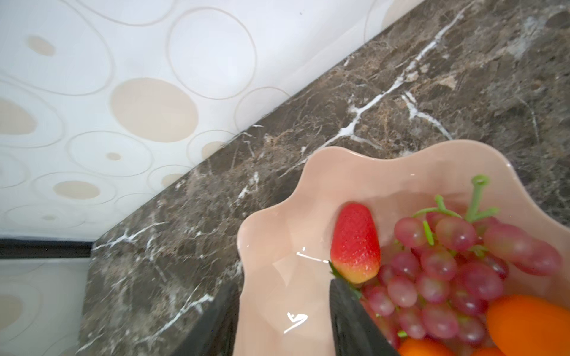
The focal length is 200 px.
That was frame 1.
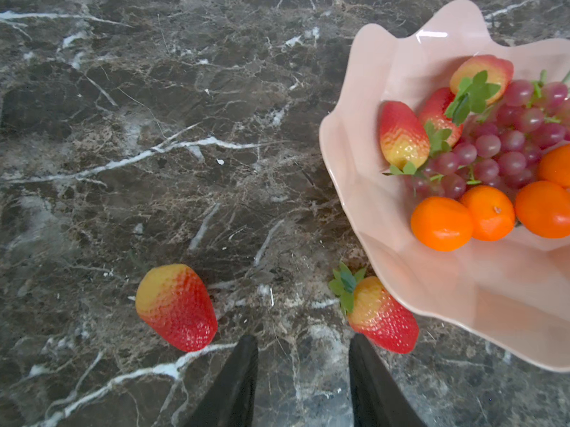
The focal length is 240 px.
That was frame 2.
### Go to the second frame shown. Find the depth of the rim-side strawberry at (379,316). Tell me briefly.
The z-distance from the camera to the rim-side strawberry at (379,316) is 16.6 cm.

